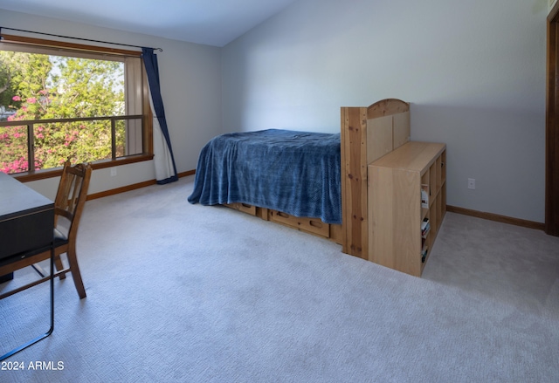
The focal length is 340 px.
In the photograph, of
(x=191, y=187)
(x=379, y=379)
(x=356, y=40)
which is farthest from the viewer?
(x=191, y=187)

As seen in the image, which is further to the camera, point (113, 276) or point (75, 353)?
point (113, 276)

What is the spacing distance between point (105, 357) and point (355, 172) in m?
1.85

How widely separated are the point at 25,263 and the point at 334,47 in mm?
3800

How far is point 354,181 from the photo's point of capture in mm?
2453

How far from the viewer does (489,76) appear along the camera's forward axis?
122 inches

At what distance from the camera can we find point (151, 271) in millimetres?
2354

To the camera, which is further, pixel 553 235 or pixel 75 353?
pixel 553 235

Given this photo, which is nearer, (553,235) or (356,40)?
(553,235)

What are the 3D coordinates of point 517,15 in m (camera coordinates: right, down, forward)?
(2.06, -1.53, 2.91)

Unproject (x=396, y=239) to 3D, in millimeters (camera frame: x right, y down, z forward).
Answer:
(797, 329, 2305)

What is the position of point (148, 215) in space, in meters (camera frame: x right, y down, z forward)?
(-1.38, 0.26, 3.53)

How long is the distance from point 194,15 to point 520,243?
4.22m

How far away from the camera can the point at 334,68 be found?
13.8 ft

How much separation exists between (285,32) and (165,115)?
2.06 meters

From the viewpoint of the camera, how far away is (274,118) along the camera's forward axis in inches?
197

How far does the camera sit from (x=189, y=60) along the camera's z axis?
16.7ft

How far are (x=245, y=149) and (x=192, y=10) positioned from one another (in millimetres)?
1978

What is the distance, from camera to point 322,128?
4.45 m

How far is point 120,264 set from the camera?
245 cm

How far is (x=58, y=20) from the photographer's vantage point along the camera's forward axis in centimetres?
363

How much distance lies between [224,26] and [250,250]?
11.4 feet

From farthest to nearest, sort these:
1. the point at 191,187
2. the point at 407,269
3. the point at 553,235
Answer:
the point at 191,187 → the point at 553,235 → the point at 407,269
